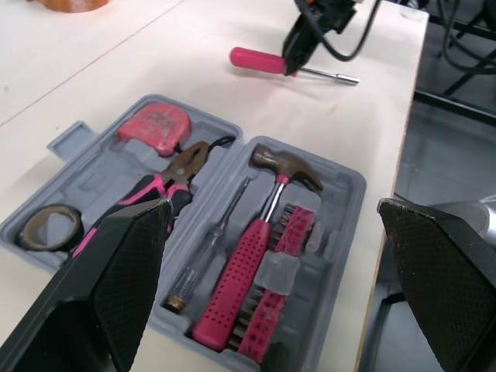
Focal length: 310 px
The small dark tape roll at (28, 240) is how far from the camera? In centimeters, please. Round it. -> 23 centimeters.
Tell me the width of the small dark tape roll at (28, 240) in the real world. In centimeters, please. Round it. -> 5 centimeters.
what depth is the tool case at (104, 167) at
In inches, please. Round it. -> 11 inches.
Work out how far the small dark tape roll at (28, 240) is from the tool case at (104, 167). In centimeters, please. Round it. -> 9 centimeters.
